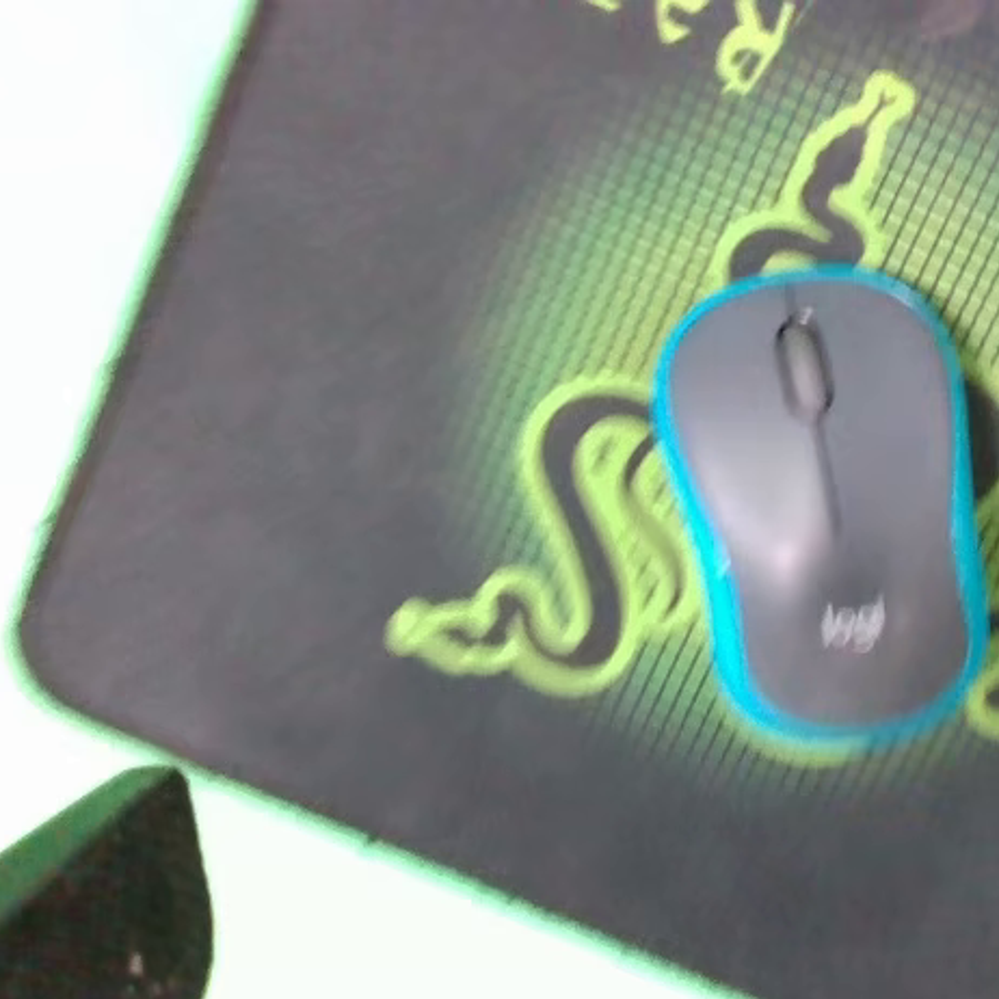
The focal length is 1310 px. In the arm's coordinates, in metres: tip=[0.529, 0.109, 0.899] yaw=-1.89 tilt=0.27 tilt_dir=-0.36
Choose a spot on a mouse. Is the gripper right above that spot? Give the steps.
Mouse: at (829, 509)
Going straight down, the gripper lands at: (697, 593)
Error right in the image ≈ 0.024 m
Error up in the image ≈ 0.016 m
Image right, in the arm's axes = (cos(yaw), sin(yaw)) = (cos(-1.89), sin(-1.89)) = (-0.314, -0.949)
Image up, in the arm's axes = (-sin(yaw), cos(yaw)) = (0.949, -0.314)
Move = error right × image right + error up × image up = 0.024 × (-0.314, -0.949) + 0.016 × (0.949, -0.314) = (0.008, -0.028) m
New position = tip + move = (0.529, 0.109) + (0.008, -0.028) = (0.537, 0.081) m
Distance to move = √(0.008² + (-0.028)²) = 0.029 m
Lined up (within 0.02 m)? 0.029 ≥ 0.02, so no
